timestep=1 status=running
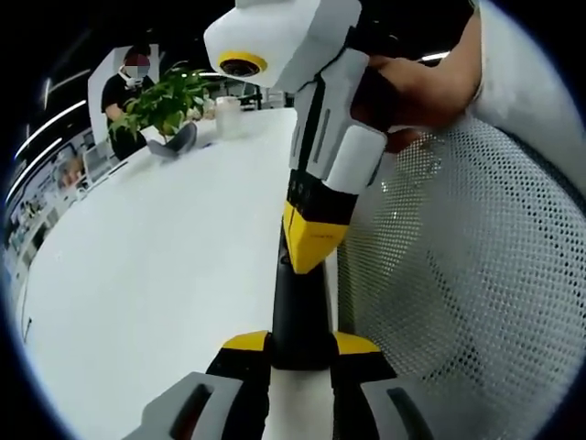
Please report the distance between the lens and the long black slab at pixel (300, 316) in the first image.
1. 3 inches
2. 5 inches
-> 2
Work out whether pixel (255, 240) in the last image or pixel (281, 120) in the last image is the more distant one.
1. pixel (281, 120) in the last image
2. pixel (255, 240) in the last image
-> 1
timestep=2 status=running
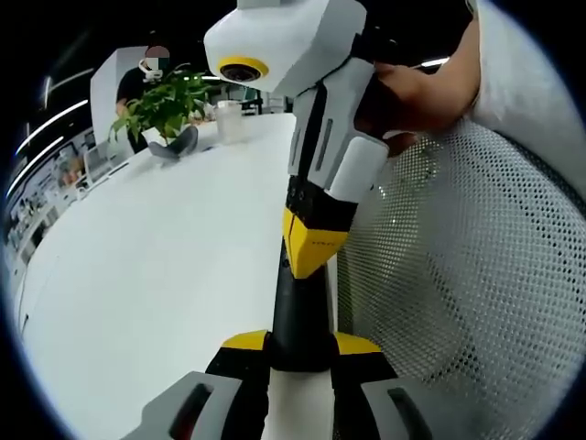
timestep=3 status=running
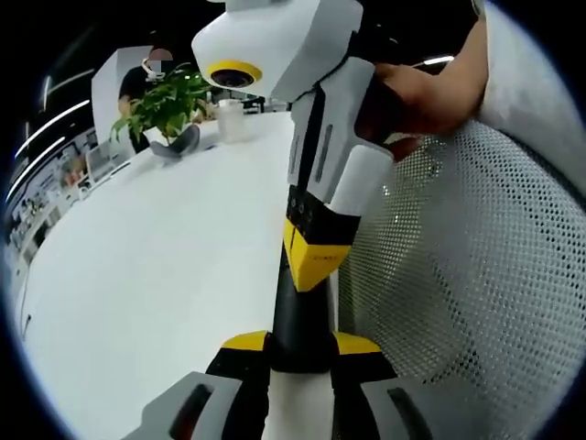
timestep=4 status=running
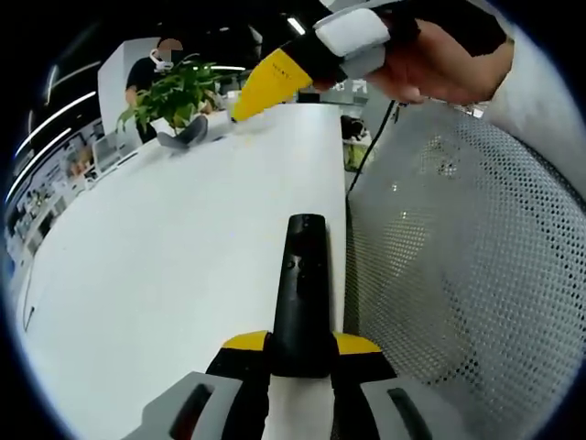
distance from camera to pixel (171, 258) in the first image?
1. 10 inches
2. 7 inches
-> 2
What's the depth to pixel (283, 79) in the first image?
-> 3 inches
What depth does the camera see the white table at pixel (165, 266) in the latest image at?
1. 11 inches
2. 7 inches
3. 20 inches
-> 2
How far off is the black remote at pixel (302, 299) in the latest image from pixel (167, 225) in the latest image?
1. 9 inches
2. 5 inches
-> 1
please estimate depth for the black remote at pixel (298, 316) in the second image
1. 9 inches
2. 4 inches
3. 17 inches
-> 2
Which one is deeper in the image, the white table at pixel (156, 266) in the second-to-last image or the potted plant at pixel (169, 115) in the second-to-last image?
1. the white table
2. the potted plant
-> 2
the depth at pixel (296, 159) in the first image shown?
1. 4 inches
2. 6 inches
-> 1
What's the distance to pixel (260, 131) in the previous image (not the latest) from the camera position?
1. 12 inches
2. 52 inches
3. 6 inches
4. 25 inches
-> 4
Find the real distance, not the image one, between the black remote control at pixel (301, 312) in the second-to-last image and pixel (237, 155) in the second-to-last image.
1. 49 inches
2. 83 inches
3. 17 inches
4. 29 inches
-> 3
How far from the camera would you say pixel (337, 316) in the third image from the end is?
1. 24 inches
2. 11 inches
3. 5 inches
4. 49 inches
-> 3
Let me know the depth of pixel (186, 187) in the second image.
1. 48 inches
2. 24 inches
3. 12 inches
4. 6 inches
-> 3
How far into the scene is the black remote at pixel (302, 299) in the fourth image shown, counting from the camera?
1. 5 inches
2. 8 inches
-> 1
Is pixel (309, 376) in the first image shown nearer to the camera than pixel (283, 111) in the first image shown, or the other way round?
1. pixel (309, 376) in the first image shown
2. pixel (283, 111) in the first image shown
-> 1
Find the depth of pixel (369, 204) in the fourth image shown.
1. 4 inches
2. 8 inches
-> 2
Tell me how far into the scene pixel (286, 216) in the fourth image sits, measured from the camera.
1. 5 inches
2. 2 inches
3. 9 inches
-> 3
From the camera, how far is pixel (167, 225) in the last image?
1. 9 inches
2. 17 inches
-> 1
